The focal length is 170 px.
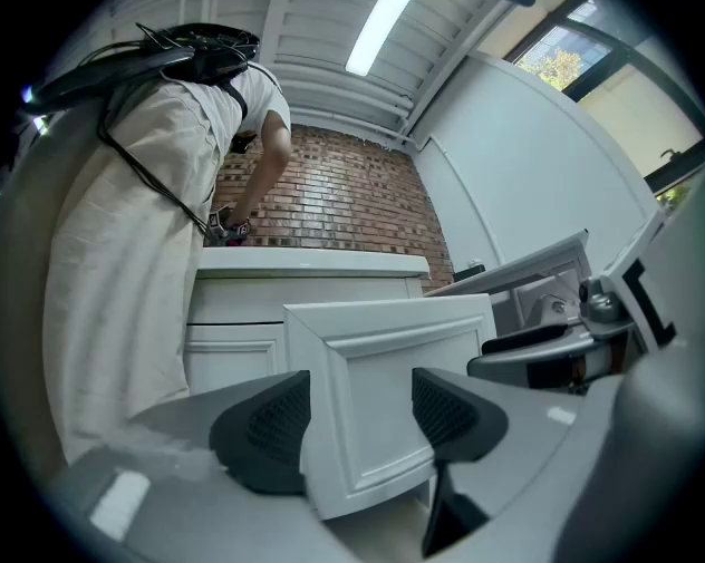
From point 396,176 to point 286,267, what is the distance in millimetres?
1434

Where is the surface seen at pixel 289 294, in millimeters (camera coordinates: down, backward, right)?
(27, -331, -129)

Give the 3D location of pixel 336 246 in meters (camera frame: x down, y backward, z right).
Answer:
(-0.194, -0.927, -0.091)

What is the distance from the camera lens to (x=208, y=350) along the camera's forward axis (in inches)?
9.73

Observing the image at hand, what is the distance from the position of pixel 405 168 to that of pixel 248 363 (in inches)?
71.75

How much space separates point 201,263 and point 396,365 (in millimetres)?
361

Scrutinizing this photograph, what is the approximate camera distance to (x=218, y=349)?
25.4cm

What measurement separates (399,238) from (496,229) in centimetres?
65.9

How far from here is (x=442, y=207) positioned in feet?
4.094

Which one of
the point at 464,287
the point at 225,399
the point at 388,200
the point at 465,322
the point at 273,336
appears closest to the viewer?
the point at 225,399

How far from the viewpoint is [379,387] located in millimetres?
116

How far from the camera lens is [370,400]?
0.370ft

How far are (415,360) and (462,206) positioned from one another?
1385 millimetres

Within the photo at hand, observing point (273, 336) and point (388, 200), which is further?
point (388, 200)

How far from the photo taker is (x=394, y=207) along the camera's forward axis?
1170 millimetres

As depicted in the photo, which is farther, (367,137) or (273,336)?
(367,137)

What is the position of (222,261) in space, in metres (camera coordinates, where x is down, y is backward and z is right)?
(-0.038, -0.273, -0.246)

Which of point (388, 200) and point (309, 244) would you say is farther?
point (388, 200)

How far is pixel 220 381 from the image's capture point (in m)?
0.240

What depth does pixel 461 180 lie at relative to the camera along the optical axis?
104.9 cm

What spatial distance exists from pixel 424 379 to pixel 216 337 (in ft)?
1.142

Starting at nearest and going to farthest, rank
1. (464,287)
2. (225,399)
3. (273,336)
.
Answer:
(225,399) → (273,336) → (464,287)

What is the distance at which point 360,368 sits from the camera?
0.114 meters
